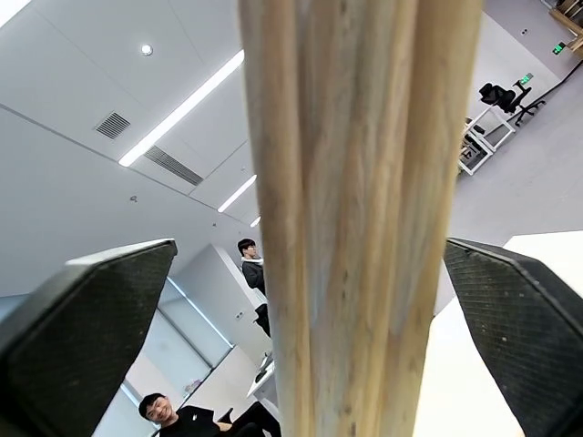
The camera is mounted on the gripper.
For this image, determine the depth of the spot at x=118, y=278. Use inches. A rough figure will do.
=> 3 inches
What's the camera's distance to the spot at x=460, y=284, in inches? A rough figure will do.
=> 3 inches
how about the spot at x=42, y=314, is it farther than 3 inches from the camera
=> no
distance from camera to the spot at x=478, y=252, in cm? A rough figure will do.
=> 7 centimetres
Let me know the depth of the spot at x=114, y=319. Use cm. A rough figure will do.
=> 7 centimetres
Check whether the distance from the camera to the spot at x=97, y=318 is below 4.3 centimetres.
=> no
